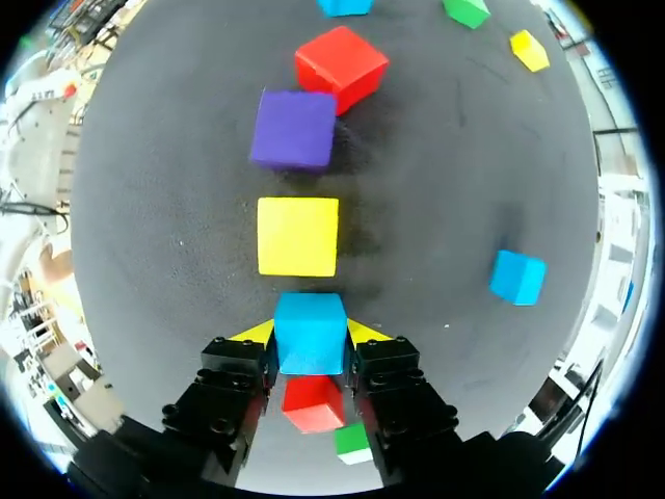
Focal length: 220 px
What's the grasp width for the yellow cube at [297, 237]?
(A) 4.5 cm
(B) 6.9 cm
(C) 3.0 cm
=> C
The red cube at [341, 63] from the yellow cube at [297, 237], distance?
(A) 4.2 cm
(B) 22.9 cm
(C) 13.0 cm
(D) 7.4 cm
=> D
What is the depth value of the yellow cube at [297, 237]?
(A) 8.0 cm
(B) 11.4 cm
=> A
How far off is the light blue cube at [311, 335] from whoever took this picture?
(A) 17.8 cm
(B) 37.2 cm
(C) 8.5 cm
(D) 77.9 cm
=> C
